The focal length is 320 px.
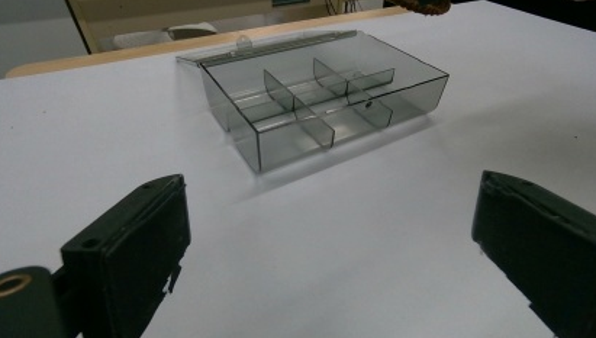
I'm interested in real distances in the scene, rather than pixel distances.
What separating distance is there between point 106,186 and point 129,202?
0.181 meters

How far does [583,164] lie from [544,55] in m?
0.243

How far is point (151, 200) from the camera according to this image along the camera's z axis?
0.073m

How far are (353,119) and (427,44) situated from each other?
0.900ft

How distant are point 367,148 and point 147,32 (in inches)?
56.76

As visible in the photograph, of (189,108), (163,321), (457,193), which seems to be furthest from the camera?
(189,108)

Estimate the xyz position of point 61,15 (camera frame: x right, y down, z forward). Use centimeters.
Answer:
(-82.8, -53.9, 108.9)

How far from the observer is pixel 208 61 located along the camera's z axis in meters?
0.283

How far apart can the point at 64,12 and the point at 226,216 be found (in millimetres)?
1306

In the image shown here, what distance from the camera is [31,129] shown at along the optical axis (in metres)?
0.272

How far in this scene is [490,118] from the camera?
30.1cm

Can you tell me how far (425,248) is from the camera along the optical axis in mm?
191

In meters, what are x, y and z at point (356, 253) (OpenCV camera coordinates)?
(0.035, 0.050, 0.188)

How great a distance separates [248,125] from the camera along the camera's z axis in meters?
0.209

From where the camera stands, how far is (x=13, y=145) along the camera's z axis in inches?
10.05

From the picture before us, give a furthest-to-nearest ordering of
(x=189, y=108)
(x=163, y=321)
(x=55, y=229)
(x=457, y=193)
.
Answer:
(x=189, y=108)
(x=457, y=193)
(x=55, y=229)
(x=163, y=321)

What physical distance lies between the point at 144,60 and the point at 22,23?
1.060 m

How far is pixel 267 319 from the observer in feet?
0.520

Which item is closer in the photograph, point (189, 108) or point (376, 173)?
point (376, 173)

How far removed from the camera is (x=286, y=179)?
234 millimetres

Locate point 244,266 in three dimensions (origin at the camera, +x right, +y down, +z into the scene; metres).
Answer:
(-0.031, 0.056, 0.181)

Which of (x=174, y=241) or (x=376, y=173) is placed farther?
(x=376, y=173)

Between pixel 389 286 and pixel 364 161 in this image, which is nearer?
pixel 389 286
